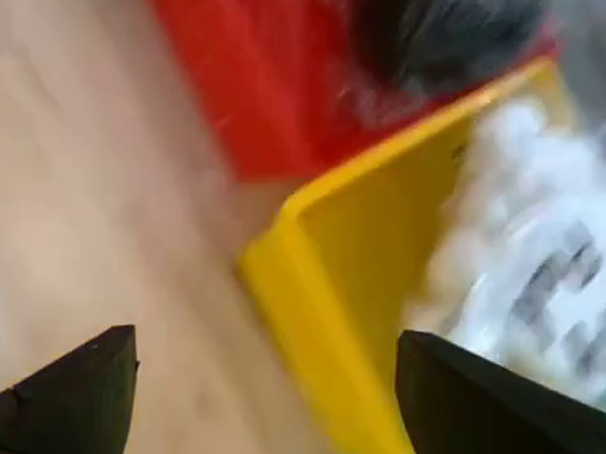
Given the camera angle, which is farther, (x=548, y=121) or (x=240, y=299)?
(x=548, y=121)

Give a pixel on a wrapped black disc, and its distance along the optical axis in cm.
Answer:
(461, 7), 21.6 cm

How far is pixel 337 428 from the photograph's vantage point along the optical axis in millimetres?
197

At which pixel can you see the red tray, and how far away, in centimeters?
(263,72), 15.8 centimeters

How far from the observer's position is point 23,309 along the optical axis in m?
0.156

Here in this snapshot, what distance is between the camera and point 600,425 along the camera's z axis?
0.234 ft

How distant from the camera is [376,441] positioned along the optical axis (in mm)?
171

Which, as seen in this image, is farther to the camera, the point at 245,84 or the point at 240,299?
the point at 240,299

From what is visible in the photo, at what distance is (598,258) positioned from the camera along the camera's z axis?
7.54 inches

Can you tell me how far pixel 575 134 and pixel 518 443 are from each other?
18.3 centimetres

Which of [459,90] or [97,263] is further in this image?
[459,90]

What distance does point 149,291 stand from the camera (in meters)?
0.182

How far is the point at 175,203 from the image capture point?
0.636 ft

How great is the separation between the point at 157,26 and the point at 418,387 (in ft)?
0.553

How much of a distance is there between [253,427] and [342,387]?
0.138 feet

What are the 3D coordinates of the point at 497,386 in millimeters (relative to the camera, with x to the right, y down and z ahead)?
(28, 23, 82)

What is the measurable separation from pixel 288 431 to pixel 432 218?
0.120m

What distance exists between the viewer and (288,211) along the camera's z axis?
0.151 metres

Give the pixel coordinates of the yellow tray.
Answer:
(348, 327)

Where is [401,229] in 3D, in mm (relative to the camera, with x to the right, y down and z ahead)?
(43, 1, 250)
